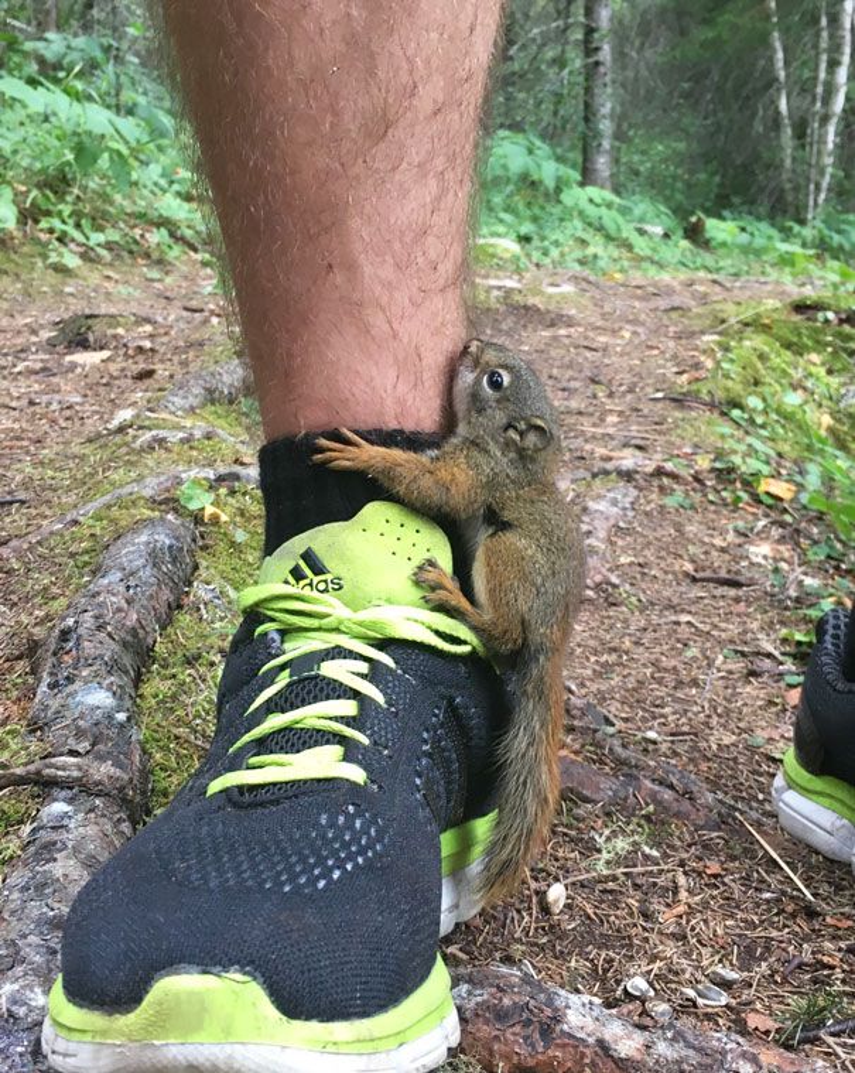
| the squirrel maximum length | 21 cm |
